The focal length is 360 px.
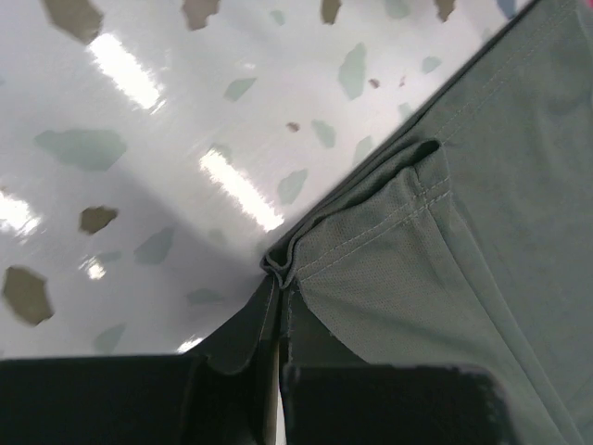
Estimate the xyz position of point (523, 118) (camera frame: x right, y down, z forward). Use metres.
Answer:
(0.117, -0.057, 0.190)

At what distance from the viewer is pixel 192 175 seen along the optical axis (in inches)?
5.17

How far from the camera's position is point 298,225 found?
6.00 inches

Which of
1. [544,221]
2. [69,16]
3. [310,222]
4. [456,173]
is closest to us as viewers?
[69,16]

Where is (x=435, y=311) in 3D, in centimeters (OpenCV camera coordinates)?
(6.9, 4.5, 18.7)

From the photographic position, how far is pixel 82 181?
0.118 m

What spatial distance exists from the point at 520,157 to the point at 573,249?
0.082 meters

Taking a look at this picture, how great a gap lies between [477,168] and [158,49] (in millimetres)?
154

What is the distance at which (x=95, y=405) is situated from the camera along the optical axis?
30 mm

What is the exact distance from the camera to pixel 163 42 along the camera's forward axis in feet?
0.392

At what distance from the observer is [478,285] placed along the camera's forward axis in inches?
7.68

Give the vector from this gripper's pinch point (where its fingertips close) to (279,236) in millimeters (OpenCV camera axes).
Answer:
(-1, -20, 1)

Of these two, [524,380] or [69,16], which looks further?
[524,380]

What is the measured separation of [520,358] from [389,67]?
0.633ft

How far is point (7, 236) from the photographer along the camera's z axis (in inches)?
4.43

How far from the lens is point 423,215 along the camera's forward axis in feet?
0.564

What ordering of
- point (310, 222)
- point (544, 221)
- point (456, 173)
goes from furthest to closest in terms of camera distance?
point (544, 221) → point (456, 173) → point (310, 222)

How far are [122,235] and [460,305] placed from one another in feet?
0.548

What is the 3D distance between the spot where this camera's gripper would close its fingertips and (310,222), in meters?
0.028

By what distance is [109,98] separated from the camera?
0.116 m

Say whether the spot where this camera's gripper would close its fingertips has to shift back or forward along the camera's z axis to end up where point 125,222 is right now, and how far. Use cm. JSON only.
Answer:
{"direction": "back", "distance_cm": 2.3}

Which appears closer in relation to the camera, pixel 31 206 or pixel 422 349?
pixel 31 206

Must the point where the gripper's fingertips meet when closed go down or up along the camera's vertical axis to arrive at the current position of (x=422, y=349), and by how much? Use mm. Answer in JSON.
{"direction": "down", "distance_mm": 41}

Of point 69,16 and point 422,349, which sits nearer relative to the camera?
point 69,16

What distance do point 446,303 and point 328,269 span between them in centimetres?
7.4

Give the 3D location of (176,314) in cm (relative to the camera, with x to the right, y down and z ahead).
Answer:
(-4.9, 3.4, 13.9)
